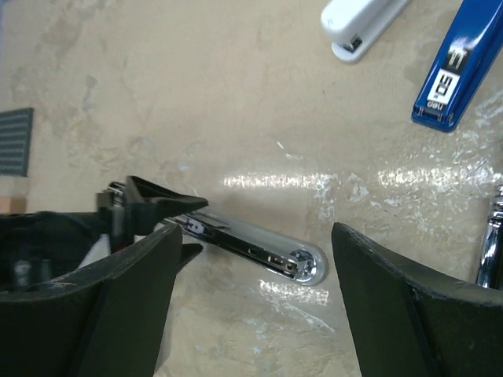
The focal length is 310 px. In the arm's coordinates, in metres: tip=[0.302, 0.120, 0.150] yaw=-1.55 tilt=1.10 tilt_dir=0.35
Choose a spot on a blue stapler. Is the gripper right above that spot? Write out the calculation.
Blue stapler: pixel (470, 46)
Going straight down, the gripper lands at: (340, 231)
Error right in the picture ≈ 0.099 m
Error up in the picture ≈ 0.114 m
Picture right, in the arm's axes = (cos(yaw), sin(yaw)) = (cos(-1.55), sin(-1.55)) = (0.021, -1.000)
Picture up, in the arm's axes = (-sin(yaw), cos(yaw)) = (1.000, 0.021)
Move = error right × picture right + error up × picture up = 0.099 × (0.021, -1.000) + 0.114 × (1.000, 0.021) = (0.116, -0.097) m
Target = tip + move = (0.302, 0.120) + (0.116, -0.097) = (0.418, 0.023) m
Length of the move = √(0.116² + (-0.097)²) = 0.151 m
Lined up (within 0.02 m)? 0.151 ≥ 0.02, so no
